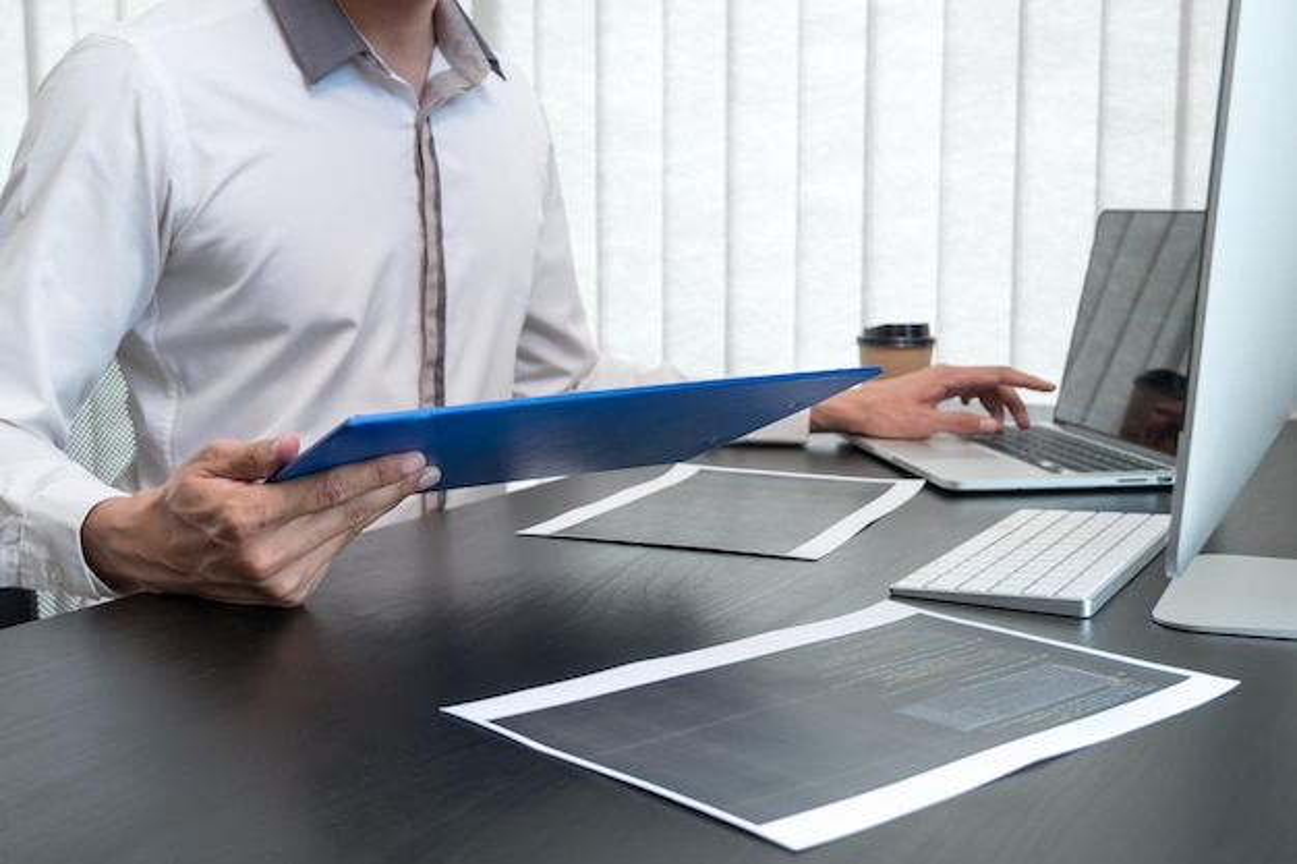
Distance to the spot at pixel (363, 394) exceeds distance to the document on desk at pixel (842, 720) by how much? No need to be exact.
By about 2 feet.

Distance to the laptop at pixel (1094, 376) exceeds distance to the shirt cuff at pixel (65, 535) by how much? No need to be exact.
By about 2 feet.

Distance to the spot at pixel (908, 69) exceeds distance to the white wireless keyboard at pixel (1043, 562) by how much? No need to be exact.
By about 4 feet.

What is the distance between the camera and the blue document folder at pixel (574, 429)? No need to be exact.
4 feet from the camera.

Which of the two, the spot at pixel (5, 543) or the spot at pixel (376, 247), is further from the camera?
I'd go with the spot at pixel (376, 247).

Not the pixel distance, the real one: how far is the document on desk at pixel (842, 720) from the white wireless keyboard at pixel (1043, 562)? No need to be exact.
It comes to 1 foot.

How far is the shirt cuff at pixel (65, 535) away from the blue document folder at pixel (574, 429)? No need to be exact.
Straight line: 1 foot.

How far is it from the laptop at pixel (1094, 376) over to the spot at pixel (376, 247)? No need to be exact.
About 2 feet apart.

